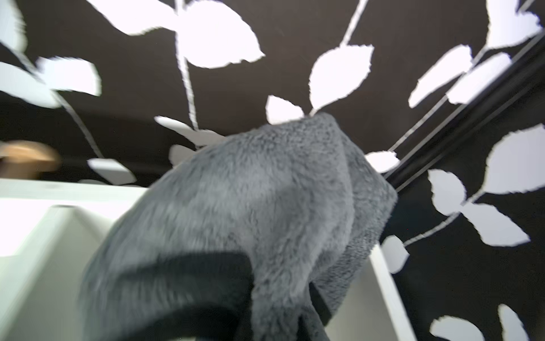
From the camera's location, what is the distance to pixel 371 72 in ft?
0.935

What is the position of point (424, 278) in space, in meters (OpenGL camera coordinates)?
(0.331, -0.204, -0.407)

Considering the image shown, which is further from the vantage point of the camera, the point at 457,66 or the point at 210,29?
the point at 457,66

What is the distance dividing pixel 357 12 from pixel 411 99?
0.176m

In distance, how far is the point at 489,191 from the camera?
1.043ft

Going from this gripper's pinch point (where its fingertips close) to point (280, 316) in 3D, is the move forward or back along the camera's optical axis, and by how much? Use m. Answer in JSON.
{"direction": "back", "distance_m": 0.032}

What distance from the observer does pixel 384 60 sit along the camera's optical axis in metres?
0.271

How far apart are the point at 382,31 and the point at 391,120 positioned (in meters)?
0.159

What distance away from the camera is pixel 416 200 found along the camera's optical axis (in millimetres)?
438

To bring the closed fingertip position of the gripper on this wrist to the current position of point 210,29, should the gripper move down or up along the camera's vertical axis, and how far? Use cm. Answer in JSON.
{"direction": "up", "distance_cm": 21.7}

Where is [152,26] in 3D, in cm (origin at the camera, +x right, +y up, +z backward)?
(-14.0, 16.6, -22.8)

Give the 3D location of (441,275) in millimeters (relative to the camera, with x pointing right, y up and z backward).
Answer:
(340, -185, -378)

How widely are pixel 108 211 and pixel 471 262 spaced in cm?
51.5

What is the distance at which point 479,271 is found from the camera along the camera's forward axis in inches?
12.68

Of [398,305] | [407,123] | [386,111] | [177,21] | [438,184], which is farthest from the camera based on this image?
[438,184]

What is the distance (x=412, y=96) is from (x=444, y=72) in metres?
0.046

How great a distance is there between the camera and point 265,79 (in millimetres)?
284

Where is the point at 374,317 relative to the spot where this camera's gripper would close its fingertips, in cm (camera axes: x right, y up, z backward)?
(6.3, -3.5, -2.9)

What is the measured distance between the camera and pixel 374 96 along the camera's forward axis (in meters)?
0.315

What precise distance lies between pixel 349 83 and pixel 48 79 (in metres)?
0.435

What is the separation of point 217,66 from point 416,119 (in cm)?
36.2

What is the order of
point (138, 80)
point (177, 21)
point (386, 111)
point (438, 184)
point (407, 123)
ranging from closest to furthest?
point (177, 21) < point (138, 80) < point (386, 111) < point (407, 123) < point (438, 184)

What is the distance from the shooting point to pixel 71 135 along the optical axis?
344mm

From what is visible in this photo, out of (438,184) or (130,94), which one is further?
(438,184)

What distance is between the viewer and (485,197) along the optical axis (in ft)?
1.057

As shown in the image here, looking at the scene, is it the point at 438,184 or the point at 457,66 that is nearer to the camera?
the point at 457,66

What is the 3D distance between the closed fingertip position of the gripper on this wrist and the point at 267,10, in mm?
263
